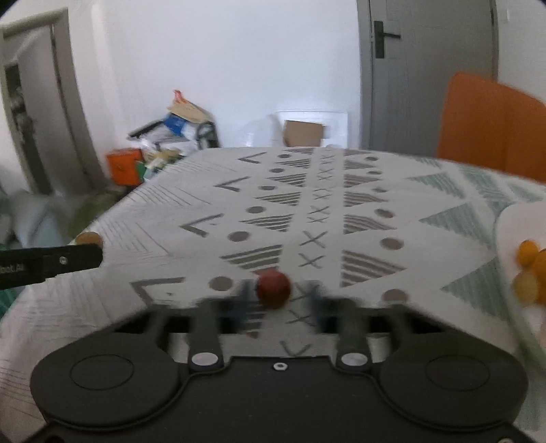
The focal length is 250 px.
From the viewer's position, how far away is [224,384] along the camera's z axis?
48 millimetres

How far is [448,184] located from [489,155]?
1.266 ft

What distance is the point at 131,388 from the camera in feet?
0.131

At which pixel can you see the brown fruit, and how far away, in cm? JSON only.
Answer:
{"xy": [89, 237], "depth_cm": 15.8}

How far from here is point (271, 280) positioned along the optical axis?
0.480 feet

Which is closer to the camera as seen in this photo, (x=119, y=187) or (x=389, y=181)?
(x=389, y=181)

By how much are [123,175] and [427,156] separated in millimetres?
2557

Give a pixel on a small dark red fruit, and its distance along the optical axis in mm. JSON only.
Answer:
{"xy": [273, 288], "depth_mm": 145}

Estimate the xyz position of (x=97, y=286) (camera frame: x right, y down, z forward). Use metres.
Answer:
(-0.172, 0.058, 0.191)

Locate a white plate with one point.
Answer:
(512, 218)

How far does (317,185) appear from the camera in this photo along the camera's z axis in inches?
11.72

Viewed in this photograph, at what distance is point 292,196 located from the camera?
28.1 centimetres

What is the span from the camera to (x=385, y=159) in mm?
348

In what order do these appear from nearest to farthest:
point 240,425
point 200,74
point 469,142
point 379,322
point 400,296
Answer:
point 240,425 < point 379,322 < point 400,296 < point 469,142 < point 200,74

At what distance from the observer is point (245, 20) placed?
122.2 centimetres

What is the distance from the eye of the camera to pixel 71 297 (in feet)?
0.590

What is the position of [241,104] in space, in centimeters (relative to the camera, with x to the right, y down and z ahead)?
(-26.4, -82.4, 159.6)

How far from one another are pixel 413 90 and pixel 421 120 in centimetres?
19.6

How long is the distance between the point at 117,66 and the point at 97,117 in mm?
582

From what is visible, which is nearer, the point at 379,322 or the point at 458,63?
the point at 379,322
